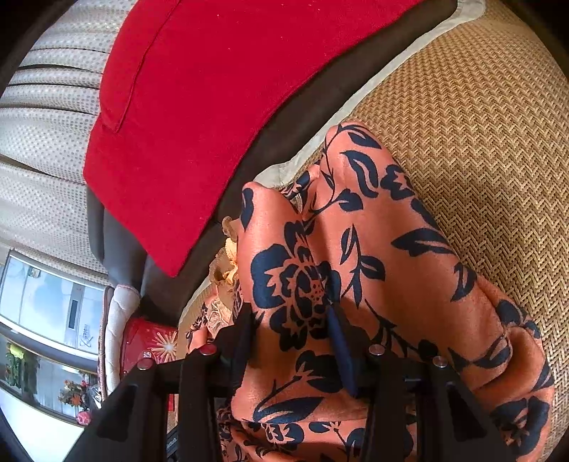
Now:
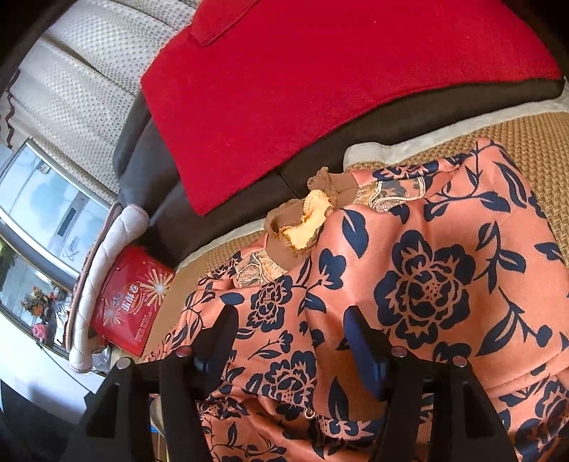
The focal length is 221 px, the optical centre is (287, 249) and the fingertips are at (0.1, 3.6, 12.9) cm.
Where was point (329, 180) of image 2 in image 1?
[230, 228]
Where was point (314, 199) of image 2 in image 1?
[231, 246]
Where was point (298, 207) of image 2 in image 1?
[226, 254]
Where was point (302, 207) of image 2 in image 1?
[227, 255]
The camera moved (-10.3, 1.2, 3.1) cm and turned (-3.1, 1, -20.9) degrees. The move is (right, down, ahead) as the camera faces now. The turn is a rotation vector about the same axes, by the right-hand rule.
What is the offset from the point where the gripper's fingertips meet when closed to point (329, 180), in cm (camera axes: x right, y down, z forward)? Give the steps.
In image 1: (230, 228)
Lens distortion: small
Without the rotation = (230, 228) rotated by (3.1, -1, 20.9) degrees = (239, 196)
Parallax in x = 239 − 329 = -90 px
Pixels from centre = 239 − 287 = -48 px
Depth = (focal length × move right − pixels from centre × move ahead) ÷ parallax = (221 × (-10.3) − (-48) × 3.1) ÷ (-90) = (-2276.3 − (-148.8)) ÷ (-90) = -2127.5 ÷ (-90) = 23.6 cm
Right of the camera ≈ 4.7 cm
Down from the camera ≈ -7.7 cm
From the fingertips = (right, down, depth) − fingertips = (4.7, -7.7, 23.6) − (0.1, 3.6, 12.9) = (4.6, -11.3, 10.7) cm
Is that point where the fingertips would close? no
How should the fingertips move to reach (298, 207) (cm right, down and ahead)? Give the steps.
In image 1: (226, 254)
Lens distortion: small
Without the rotation = (226, 254) rotated by (3.1, -1, 20.9) degrees = (226, 219)
Parallax in x = 226 − 298 = -72 px
Pixels from centre = 226 − 287 = -61 px
Depth = (focal length × move right − pixels from centre × move ahead) ÷ parallax = (221 × (-10.3) − (-61) × 3.1) ÷ (-72) = (-2276.3 − (-189.1)) ÷ (-72) = -2087.2 ÷ (-72) = 29.0 cm
Right of the camera = (x − centre x) × depth ÷ focal length = (298 − 287) × 29.0 ÷ 221 = 1.4 cm
Down from the camera = (y − centre y) × depth ÷ focal length = (207 − 249) × 29.0 ÷ 221 = -5.5 cm
From the fingertips = (right, down, depth) − fingertips = (1.4, -5.5, 29.0) − (0.1, 3.6, 12.9) = (1.3, -9.1, 16.1) cm
Is that point where the fingertips would close? no
